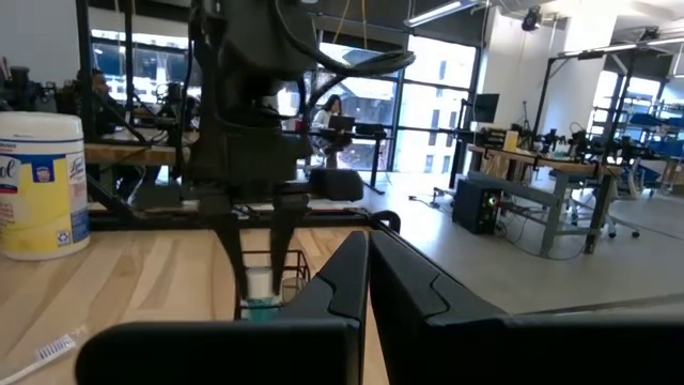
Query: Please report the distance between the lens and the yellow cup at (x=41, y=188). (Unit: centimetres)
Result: About 49.5 centimetres
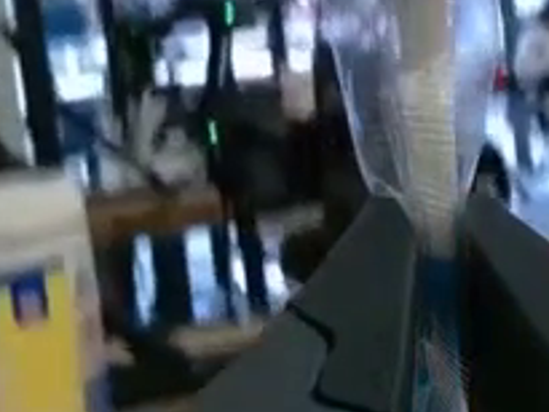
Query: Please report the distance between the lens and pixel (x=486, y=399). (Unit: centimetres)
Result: About 9.0 centimetres
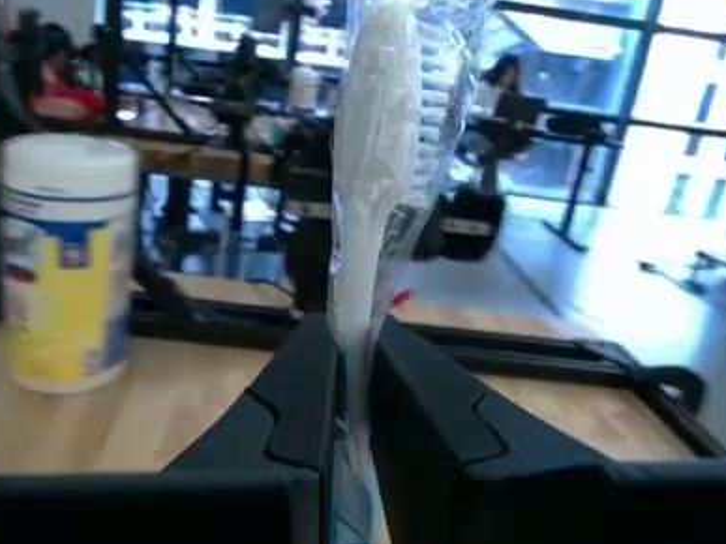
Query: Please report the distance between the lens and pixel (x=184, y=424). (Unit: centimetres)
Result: About 51.7 centimetres
